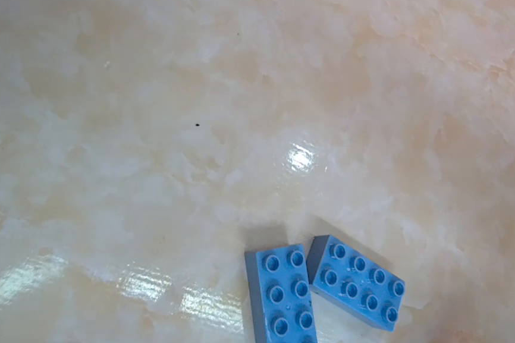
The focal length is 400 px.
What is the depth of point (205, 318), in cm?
23.0
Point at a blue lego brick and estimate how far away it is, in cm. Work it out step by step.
Location: (276, 268)
Endpoints: (252, 315), (311, 307)
Span in pixels = sqrt((311 - 252)^2 + (315 - 307)^2) = 60 px
Actual span ≈ 3.5 cm
Depth = focal length * actual span / span in pixels = 400 * 3.5 / 60 = 23.3 cm
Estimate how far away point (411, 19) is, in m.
0.354
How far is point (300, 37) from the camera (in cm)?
30.3
